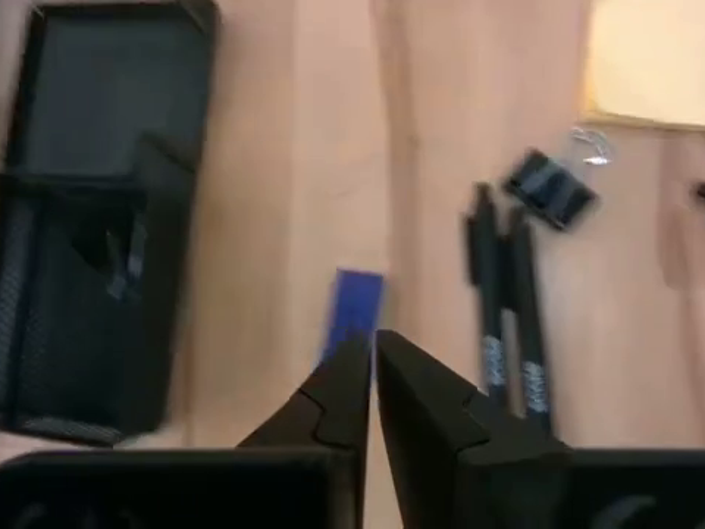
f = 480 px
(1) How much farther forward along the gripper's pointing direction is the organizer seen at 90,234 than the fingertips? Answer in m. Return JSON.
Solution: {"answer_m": 0.113}
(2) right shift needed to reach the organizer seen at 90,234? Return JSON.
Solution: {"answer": false}
